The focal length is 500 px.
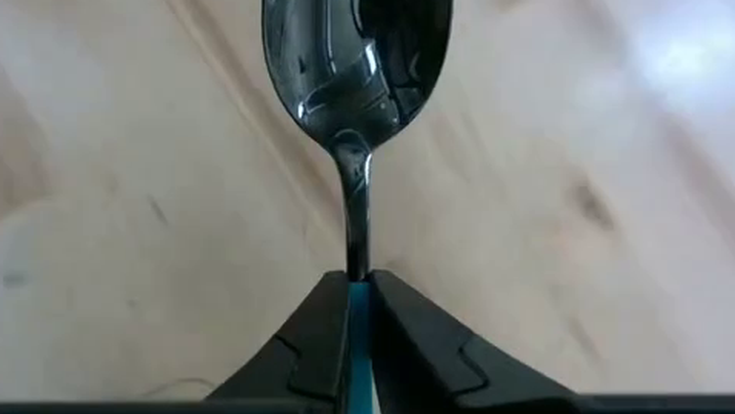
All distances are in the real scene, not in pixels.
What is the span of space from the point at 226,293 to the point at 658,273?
13.2 cm

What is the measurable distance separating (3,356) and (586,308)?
0.529ft

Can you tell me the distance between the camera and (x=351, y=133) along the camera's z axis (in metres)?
0.104

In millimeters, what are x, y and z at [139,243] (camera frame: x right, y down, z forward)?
(-61, 10, 129)

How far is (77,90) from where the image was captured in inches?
5.23

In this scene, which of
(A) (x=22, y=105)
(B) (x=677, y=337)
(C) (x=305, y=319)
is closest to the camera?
(C) (x=305, y=319)

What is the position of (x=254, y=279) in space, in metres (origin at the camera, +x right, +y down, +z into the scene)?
(-0.031, 0.020, 0.135)

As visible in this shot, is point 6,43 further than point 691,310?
No

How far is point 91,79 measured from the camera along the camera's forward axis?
13.4cm

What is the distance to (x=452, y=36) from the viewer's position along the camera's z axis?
6.40 inches

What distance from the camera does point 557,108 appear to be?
0.546ft

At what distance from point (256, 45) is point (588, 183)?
0.364 ft

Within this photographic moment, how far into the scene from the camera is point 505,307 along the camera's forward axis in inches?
5.89

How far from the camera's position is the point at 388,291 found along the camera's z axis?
0.318 ft

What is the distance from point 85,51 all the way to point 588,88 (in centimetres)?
15.5

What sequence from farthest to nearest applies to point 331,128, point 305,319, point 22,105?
point 22,105 > point 331,128 > point 305,319

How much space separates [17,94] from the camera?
5.07 inches

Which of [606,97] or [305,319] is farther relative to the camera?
[606,97]

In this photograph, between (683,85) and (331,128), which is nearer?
(331,128)

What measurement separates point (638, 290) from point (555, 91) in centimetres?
6.7

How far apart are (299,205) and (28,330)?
0.077 metres

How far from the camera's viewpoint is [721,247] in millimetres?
170

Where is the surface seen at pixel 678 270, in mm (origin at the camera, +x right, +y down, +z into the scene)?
(97, 20, 165)
